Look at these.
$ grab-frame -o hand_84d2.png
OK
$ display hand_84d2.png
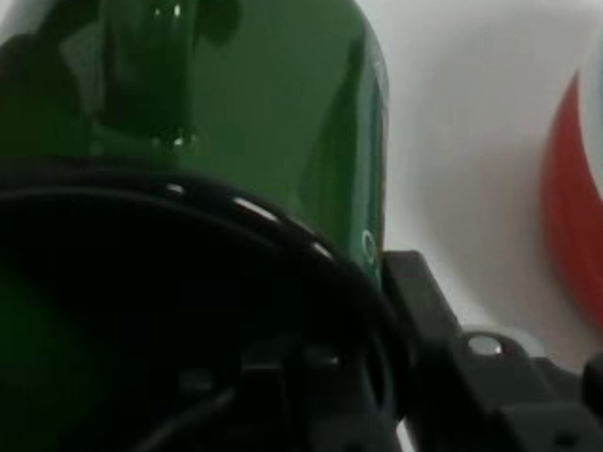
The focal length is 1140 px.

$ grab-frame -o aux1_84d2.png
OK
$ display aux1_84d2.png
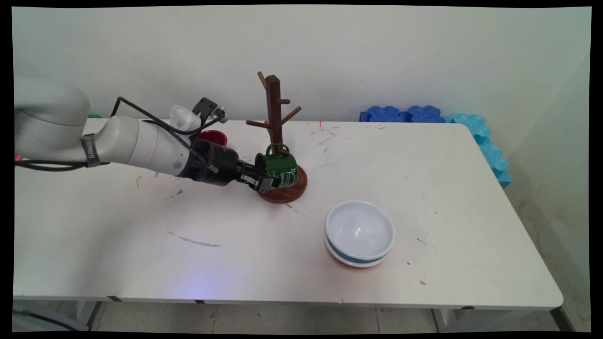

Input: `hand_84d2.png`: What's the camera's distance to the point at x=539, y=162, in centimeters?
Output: About 44.0cm
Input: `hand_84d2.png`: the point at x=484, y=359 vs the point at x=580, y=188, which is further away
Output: The point at x=580, y=188
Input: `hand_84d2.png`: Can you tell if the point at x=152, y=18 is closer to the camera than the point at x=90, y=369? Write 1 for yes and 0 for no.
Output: 1
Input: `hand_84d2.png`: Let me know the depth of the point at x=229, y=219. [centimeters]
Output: About 15.1cm
